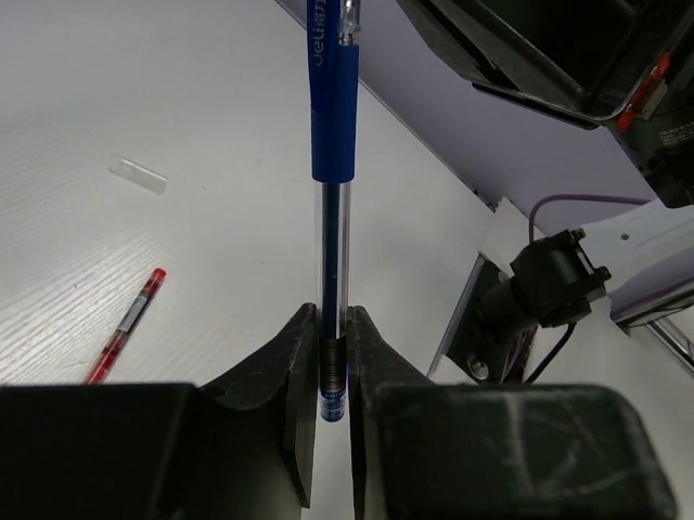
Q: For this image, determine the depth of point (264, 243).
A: around 0.403 m
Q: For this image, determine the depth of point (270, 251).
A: around 0.402 m
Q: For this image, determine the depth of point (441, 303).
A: around 0.502 m
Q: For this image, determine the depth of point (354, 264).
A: around 0.454 m
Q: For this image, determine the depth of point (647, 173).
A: around 0.232 m
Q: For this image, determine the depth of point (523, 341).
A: around 0.550 m
